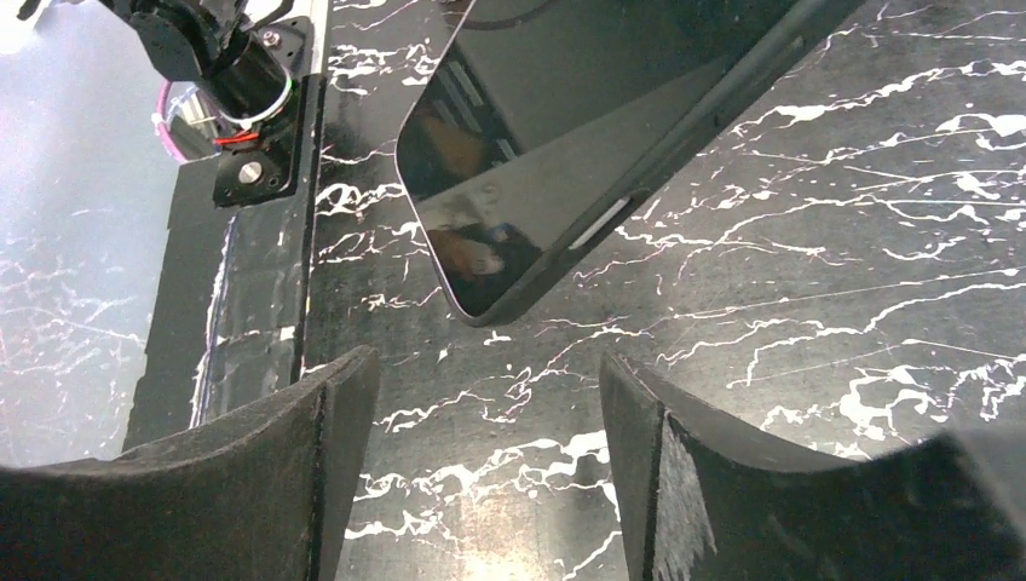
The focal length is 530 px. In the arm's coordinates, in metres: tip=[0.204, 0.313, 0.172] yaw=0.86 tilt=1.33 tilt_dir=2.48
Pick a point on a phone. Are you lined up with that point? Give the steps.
Phone: at (568, 122)
Where the gripper would land if lowered straight down: (558, 449)
Offset right in the picture: about 0.031 m
Offset up in the picture: about 0.035 m
Picture right, in the arm's axes = (cos(yaw), sin(yaw)) = (cos(0.86), sin(0.86)) = (0.652, 0.758)
Picture up, in the arm's axes = (-sin(yaw), cos(yaw)) = (-0.758, 0.652)
Move = offset right * picture right + offset up * picture up = 0.031 * (0.652, 0.758) + 0.035 * (-0.758, 0.652) = (-0.006, 0.046) m
Target = tip + move = (0.204, 0.313) + (-0.006, 0.046) = (0.198, 0.359) m
Length of the move = sqrt((-0.006)^2 + 0.046^2) = 0.046 m
Lined up (within 0.02 m)? 0.046 >= 0.02, so no
